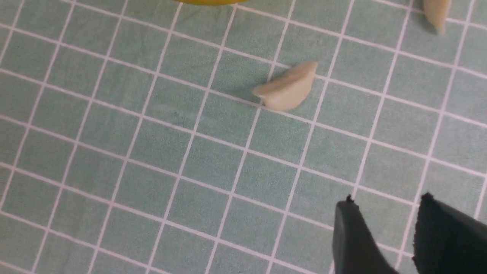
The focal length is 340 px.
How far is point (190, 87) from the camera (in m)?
0.308
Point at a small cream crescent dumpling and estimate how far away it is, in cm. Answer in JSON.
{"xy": [283, 93], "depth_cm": 27.4}
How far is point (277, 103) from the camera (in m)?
0.275
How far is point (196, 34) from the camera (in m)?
0.312
